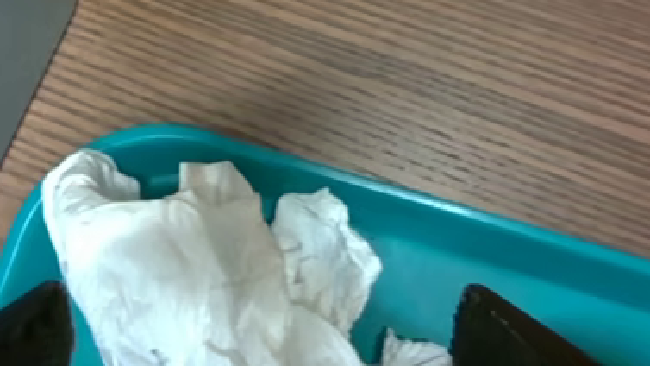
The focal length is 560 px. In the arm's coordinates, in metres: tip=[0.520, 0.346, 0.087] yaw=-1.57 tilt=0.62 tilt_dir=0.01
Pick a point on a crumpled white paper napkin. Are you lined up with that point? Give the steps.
Crumpled white paper napkin: pixel (214, 283)
Where the gripper would land if it went straight down: (262, 283)
Error right in the image ≈ -0.011 m
Error up in the image ≈ 0.001 m
Image right, in the arm's axes = (cos(yaw), sin(yaw)) = (cos(-1.57), sin(-1.57)) = (0.001, -1.000)
Image up, in the arm's axes = (-sin(yaw), cos(yaw)) = (1.000, 0.001)
Move = error right × image right + error up × image up = -0.011 × (0.001, -1.000) + 0.001 × (1.000, 0.001) = (0.001, 0.011) m
New position = tip + move = (0.520, 0.346) + (0.001, 0.011) = (0.521, 0.357) m
Distance to move = √(0.001² + 0.011²) = 0.011 m
Lined up (within 0.02 m)? 0.011 < 0.02, so yes
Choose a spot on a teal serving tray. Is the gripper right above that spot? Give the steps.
Teal serving tray: pixel (542, 252)
Where the gripper would land if it went straight down: (262, 283)
Error right in the image ≈ 0.084 m
Error up in the image ≈ 0.006 m
Image right, in the arm's axes = (cos(yaw), sin(yaw)) = (cos(-1.57), sin(-1.57)) = (0.001, -1.000)
Image up, in the arm's axes = (-sin(yaw), cos(yaw)) = (1.000, 0.001)
Move = error right × image right + error up × image up = 0.084 × (0.001, -1.000) + 0.006 × (1.000, 0.001) = (0.006, -0.084) m
New position = tip + move = (0.520, 0.346) + (0.006, -0.084) = (0.526, 0.262) m
Distance to move = √(0.006² + (-0.084)²) = 0.084 m
Lined up (within 0.02 m)? 0.084 ≥ 0.02, so no
